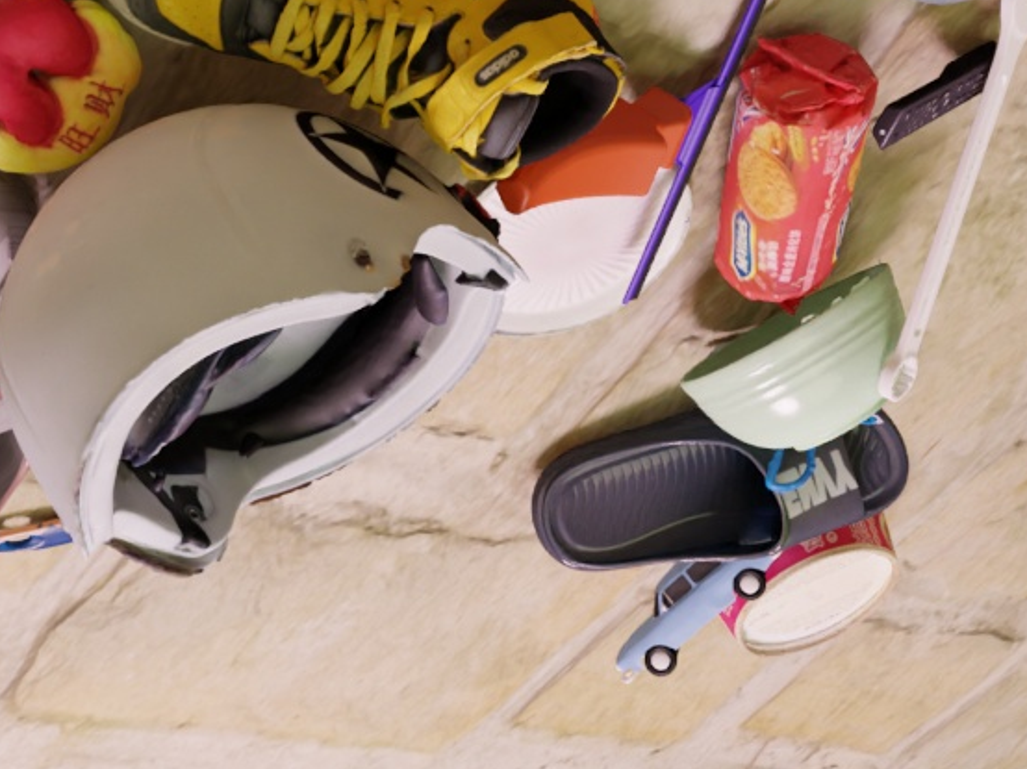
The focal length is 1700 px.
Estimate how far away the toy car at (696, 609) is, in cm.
123.1
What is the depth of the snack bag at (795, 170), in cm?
96.9
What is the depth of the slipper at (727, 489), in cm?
114.8
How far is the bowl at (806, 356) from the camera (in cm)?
105.8
